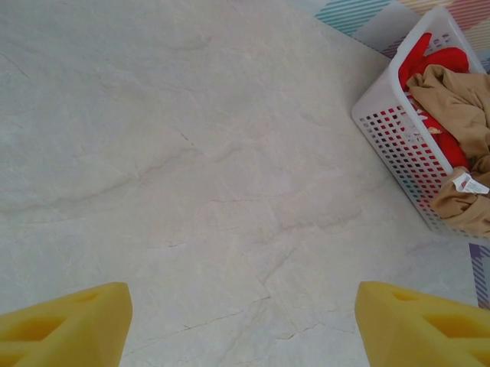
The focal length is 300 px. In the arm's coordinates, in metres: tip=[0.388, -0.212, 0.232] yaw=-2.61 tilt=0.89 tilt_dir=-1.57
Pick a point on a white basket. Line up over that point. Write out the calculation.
White basket: pixel (385, 116)
Spot straight below the gripper: (117, 281)
Gap right in the image ≈ 0.311 m
Gap up in the image ≈ 0.208 m
Image right, in the arm's axes = (cos(yaw), sin(yaw)) = (cos(-2.61), sin(-2.61)) = (-0.862, -0.507)
Image up, in the arm's axes = (-sin(yaw), cos(yaw)) = (0.507, -0.862)
Move = gap right × image right + gap up × image up = 0.311 × (-0.862, -0.507) + 0.208 × (0.507, -0.862) = (-0.163, -0.337) m
Goal = tip + move = (0.388, -0.212) + (-0.163, -0.337) = (0.225, -0.549) m
Length of the move = √((-0.163)² + (-0.337)²) = 0.374 m
Lined up already (within 0.02 m)? 0.374 ≥ 0.02, so no
